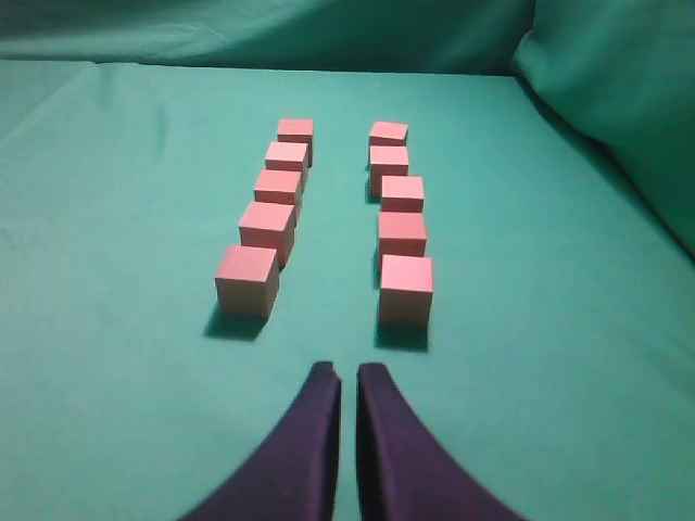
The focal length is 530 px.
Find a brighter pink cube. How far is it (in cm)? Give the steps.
Position in the image: (387, 160)
Endpoints: (370, 171), (407, 171)
Size in pixels = 407 - 370 = 37 px
Real size: about 2.9 cm
Distance = focal length * real size / size in pixels = 530 * 2.9 / 37 = 41.5 cm
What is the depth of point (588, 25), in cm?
47.7
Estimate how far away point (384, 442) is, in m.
0.083
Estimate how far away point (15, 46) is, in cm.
69.3
